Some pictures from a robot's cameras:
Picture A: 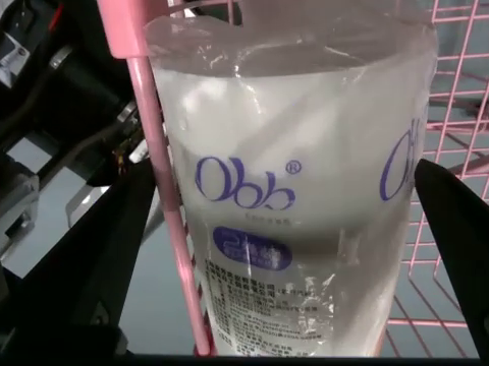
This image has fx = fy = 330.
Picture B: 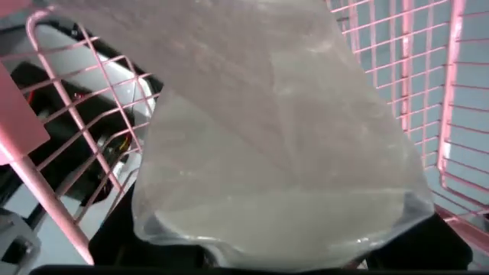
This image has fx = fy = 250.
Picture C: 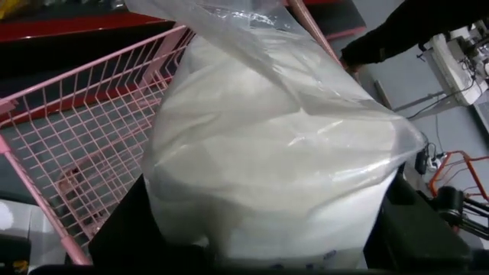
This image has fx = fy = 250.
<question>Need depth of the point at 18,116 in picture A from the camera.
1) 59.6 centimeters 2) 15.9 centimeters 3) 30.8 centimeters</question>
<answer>1</answer>
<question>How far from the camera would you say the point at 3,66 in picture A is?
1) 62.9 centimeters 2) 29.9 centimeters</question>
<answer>1</answer>
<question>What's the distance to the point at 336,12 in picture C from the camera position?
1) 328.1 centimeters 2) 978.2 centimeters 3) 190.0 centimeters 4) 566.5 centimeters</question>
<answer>3</answer>
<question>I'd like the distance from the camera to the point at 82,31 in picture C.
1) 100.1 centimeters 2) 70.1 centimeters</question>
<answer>2</answer>
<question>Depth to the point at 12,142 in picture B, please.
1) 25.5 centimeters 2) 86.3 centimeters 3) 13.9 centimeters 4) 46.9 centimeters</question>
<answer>3</answer>
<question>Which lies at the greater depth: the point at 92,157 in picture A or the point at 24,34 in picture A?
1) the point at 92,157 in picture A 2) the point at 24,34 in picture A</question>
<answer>1</answer>
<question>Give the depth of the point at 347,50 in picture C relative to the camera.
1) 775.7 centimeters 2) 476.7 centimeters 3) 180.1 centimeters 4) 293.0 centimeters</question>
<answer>3</answer>
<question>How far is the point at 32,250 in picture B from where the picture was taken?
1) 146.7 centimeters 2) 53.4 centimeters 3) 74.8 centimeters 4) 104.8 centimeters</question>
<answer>2</answer>
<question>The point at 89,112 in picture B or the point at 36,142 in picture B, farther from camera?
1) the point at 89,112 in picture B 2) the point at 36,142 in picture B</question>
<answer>1</answer>
